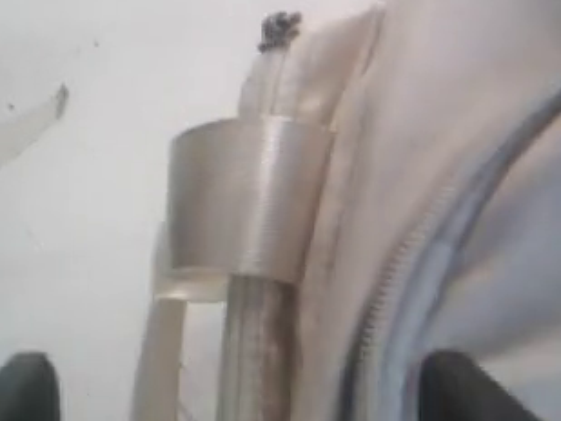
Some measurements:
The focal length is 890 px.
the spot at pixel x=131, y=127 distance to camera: 35.6 centimeters
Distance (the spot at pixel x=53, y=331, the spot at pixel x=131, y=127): 8.6 centimeters
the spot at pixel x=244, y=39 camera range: 36.8 centimeters
